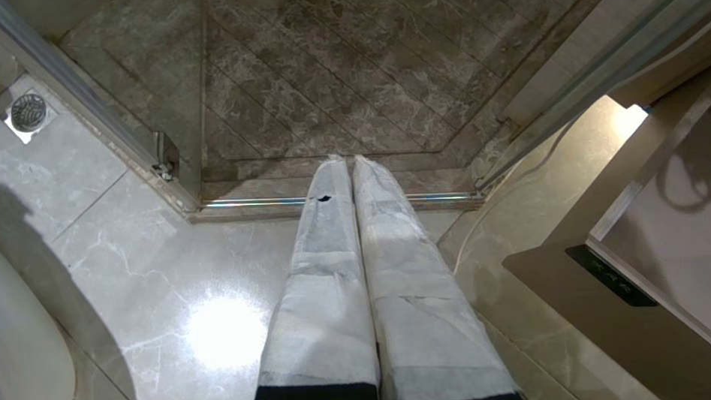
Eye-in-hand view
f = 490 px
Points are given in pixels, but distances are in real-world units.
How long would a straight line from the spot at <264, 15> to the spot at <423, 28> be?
36.4 cm
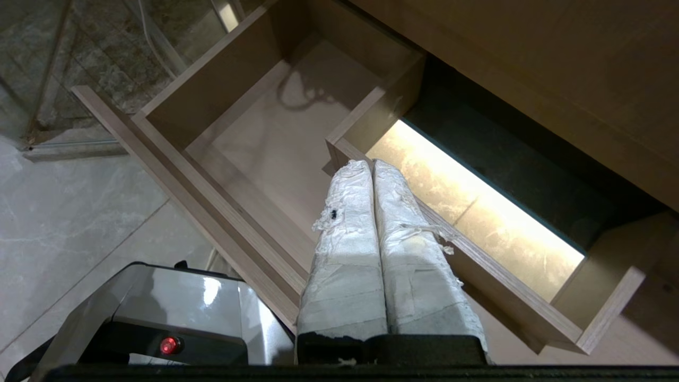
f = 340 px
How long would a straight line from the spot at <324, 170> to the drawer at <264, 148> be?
12.3 cm
